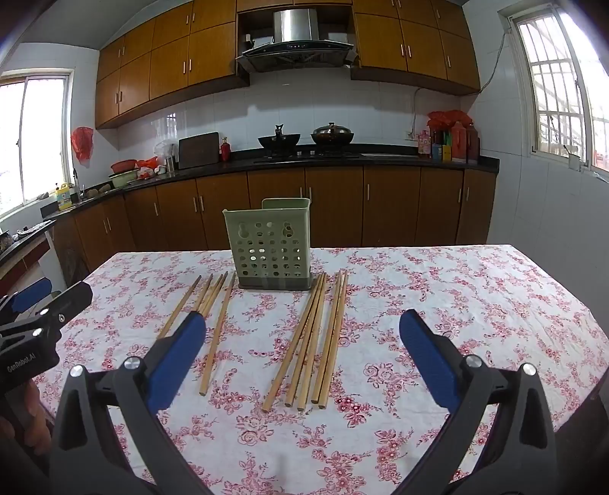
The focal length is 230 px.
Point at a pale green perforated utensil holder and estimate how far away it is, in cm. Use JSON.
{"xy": [269, 239], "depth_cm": 36.1}
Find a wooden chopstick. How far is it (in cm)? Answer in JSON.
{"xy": [206, 377], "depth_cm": 22.9}
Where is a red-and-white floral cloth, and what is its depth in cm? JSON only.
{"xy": [499, 308], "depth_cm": 28.9}
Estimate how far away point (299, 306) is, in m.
0.36
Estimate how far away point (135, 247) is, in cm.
169.8
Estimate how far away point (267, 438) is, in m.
0.17
